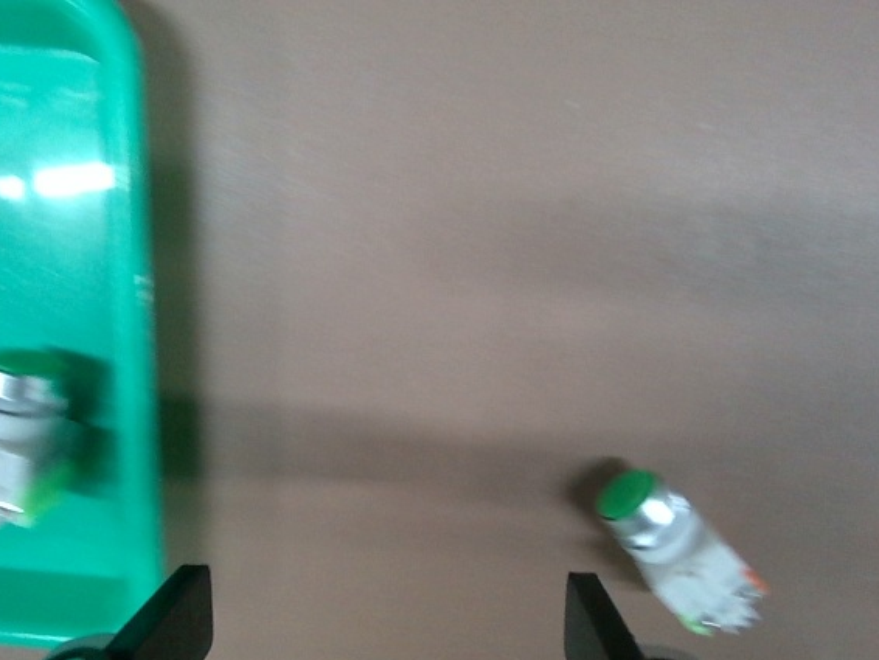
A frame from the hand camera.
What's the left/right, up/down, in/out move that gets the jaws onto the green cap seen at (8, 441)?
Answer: left 5.5 inches, then up 1.4 inches, then forward 2.0 inches
